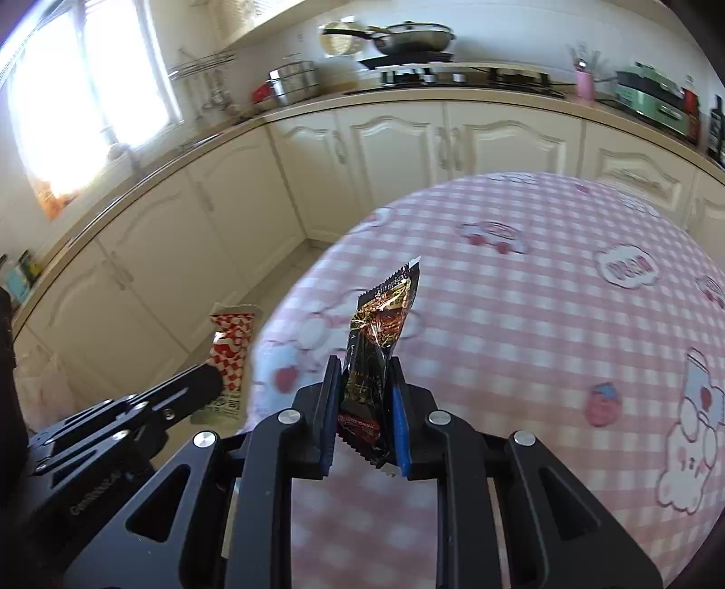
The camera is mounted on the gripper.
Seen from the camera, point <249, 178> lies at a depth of 44in.
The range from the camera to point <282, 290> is 54in.
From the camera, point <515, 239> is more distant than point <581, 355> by 4in.
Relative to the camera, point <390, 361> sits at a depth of 5in.
